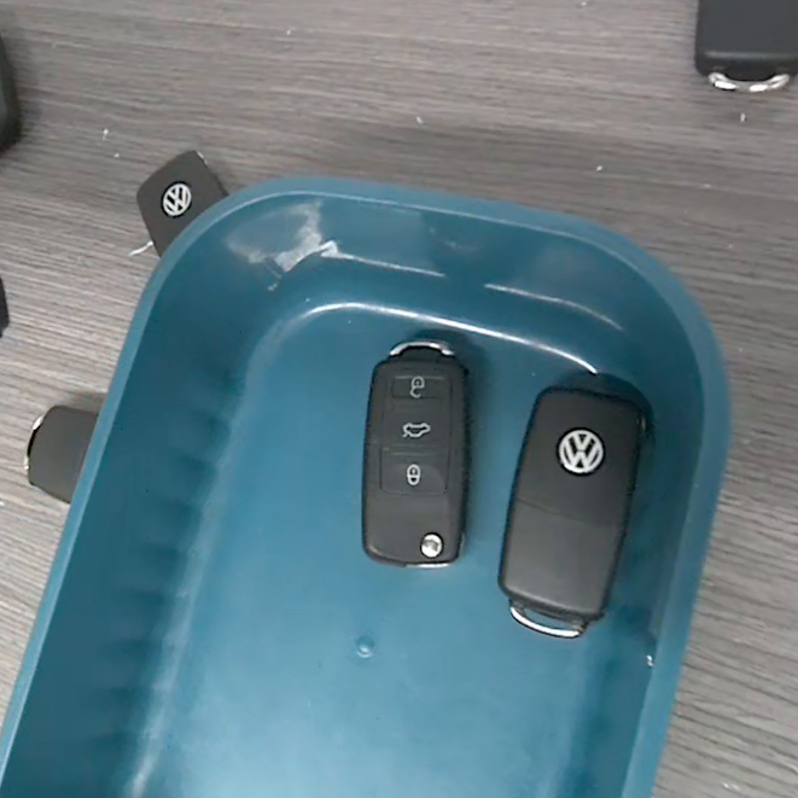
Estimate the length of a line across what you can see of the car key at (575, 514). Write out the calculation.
Real span: about 3.2 cm
Edge pixels: (510, 501), (625, 524)
Apparent span = sqrt((625 - 510)^2 + (524 - 501)^2) = 117 px
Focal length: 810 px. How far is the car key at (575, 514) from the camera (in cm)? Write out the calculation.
Depth = focal length * real span / apparent span = 810 * 3.2 / 117 = 22.2 cm
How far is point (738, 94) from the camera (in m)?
0.27
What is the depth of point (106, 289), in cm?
34.5
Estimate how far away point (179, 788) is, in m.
0.28
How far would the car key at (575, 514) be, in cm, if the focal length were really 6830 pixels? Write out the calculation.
Depth = focal length * real span / apparent span = 6830 * 3.2 / 117 = 186.8 cm
